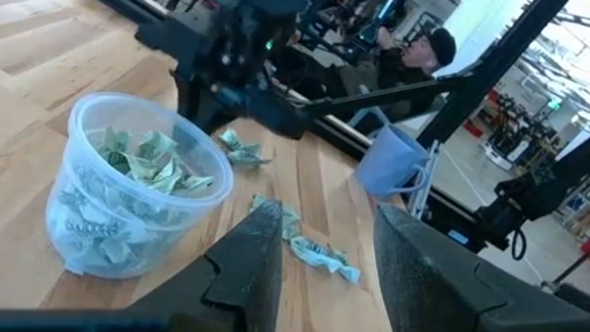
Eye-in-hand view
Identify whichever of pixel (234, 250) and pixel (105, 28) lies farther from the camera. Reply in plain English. pixel (105, 28)
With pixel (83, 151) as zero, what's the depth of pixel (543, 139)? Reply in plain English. by 403.2cm
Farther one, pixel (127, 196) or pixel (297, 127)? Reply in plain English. pixel (297, 127)
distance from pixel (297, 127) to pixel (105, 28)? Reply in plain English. About 36.8cm apart.
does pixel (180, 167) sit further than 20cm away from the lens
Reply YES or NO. YES
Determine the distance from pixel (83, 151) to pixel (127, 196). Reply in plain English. Estimated: 3.4cm.
